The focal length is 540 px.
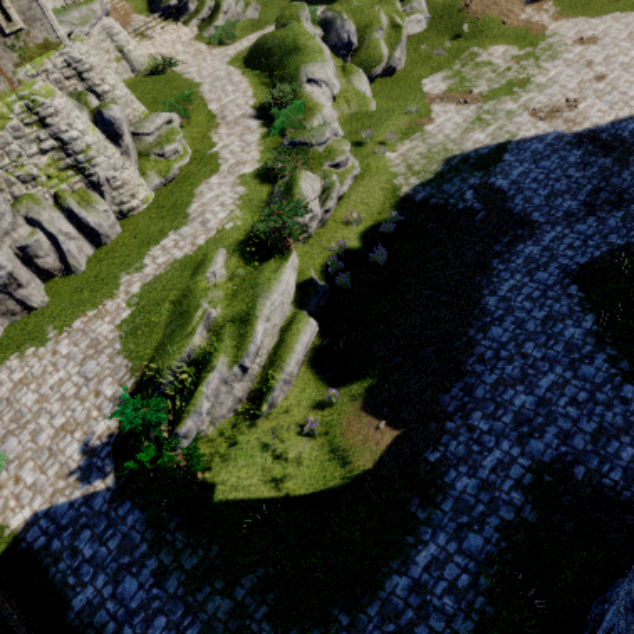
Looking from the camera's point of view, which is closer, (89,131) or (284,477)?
(284,477)

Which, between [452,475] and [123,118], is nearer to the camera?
[452,475]

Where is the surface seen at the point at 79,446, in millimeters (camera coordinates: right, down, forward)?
(-6163, 3411, 14847)

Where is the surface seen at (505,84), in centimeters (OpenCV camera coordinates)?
(940, -1152, 2565)

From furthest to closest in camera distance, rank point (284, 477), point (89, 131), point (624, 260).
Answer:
point (89, 131) > point (624, 260) > point (284, 477)

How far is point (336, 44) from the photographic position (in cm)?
2996

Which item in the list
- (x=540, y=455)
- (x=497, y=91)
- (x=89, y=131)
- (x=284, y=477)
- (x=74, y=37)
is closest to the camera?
(x=540, y=455)

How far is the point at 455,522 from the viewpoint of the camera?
12182 mm

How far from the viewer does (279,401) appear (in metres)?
15.4

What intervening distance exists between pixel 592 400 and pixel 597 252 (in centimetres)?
583

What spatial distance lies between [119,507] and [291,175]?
12.4m

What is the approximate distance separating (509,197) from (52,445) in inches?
667

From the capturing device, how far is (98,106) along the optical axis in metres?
20.9

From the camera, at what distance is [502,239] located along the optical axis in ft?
60.4

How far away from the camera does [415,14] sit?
31.3 metres

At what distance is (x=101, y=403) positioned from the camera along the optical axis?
50.3ft

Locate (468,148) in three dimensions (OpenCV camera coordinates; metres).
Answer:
(6.58, -7.26, 22.45)

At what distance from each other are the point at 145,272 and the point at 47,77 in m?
9.69

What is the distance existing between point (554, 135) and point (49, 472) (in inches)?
844

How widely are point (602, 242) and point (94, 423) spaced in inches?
643

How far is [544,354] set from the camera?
14.5 m

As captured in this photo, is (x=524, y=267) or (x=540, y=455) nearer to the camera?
(x=540, y=455)

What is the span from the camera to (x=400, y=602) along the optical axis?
11411 millimetres
